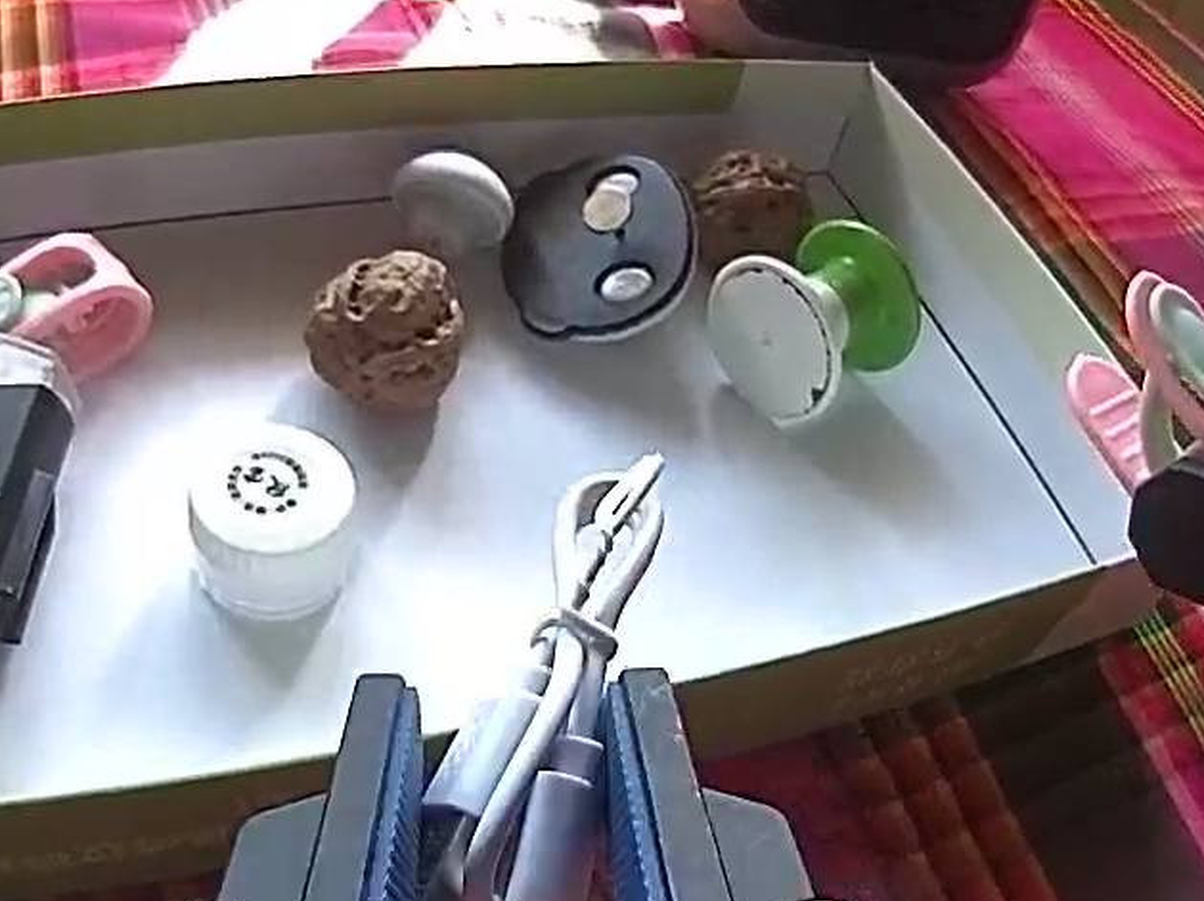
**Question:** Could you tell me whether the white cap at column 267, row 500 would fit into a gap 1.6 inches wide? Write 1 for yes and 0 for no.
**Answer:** 1

